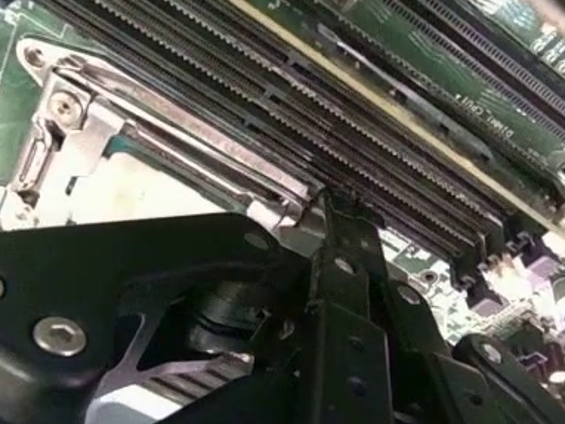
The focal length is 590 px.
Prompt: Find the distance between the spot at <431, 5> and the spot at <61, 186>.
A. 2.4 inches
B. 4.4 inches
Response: B

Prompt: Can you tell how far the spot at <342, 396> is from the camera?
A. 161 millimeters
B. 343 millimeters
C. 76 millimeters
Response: C

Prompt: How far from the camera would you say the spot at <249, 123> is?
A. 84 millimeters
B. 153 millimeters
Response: B

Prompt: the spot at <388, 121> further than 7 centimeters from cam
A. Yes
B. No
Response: A

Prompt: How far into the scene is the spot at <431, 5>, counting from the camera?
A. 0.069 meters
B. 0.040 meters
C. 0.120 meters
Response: C

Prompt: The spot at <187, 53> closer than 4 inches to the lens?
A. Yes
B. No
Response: B

